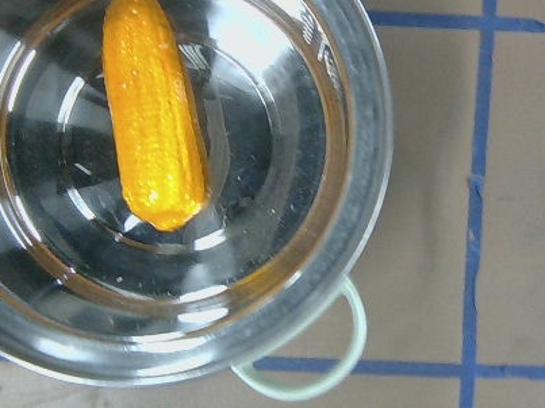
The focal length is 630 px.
In terms of depth, which comes first from the camera: the spot at pixel (22, 174) or the pot near (377, 142)?

the pot near (377, 142)

In terms of depth, which comes first from the camera: the spot at pixel (360, 74) or the corn cob near (150, 108)?

the spot at pixel (360, 74)

In terms of depth, which comes first from the camera: the spot at pixel (488, 289) or the spot at pixel (257, 19)?

the spot at pixel (257, 19)

In terms of depth, which comes first from the camera: the spot at pixel (492, 158) or the spot at pixel (56, 347)?

the spot at pixel (56, 347)

